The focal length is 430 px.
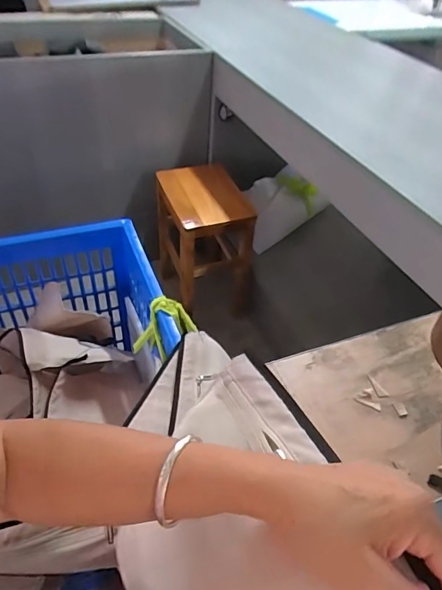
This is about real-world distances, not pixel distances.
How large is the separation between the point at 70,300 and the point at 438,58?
1.924 metres

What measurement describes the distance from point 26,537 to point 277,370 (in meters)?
0.403

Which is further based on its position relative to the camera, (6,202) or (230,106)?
(6,202)

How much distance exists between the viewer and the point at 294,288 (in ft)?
4.303

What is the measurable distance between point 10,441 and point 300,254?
1041 mm

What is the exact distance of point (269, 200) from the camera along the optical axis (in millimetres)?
1388

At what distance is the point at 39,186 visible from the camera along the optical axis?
1.592 m

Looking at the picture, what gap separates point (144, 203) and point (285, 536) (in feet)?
4.303

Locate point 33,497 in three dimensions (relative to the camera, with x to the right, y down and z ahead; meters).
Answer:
(-0.131, 0.142, 0.299)

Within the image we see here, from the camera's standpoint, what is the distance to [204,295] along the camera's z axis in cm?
133.1

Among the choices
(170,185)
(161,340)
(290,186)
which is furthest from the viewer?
(290,186)

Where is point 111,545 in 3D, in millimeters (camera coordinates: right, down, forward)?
(-146, 335, 570)

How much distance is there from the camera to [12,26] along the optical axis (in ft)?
4.019

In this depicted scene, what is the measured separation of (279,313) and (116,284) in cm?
52.5

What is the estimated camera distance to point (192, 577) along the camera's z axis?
13.53 inches

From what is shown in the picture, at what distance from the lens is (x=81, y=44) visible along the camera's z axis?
1.249 metres

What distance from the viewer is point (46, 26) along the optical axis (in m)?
1.226

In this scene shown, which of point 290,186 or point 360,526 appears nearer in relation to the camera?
point 360,526

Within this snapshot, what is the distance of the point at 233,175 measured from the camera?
1577mm

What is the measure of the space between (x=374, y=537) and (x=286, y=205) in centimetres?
124.5

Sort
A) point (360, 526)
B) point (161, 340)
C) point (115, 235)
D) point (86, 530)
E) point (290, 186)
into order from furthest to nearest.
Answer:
point (290, 186) → point (115, 235) → point (161, 340) → point (86, 530) → point (360, 526)

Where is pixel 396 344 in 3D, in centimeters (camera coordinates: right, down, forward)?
(19.7, 5.5, 47.7)

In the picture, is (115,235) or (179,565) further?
(115,235)
